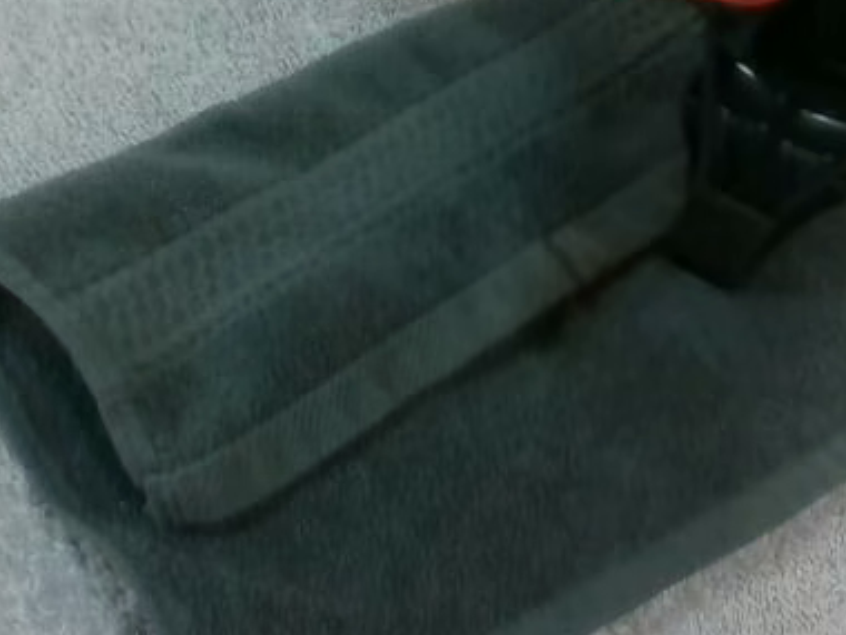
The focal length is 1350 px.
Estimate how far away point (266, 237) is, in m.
0.290
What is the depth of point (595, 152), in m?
0.324
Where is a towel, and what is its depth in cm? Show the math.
Position in the image: (355, 357)
Edge pixels: (338, 53), (655, 593)
Apparent size = sqrt((655 - 338)^2 + (593 - 53)^2) = 626 px
Real size: about 14.2 cm
Depth = focal length * real size / apparent size = 1350 * 14.2 / 626 = 30.6 cm
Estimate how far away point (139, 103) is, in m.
0.311
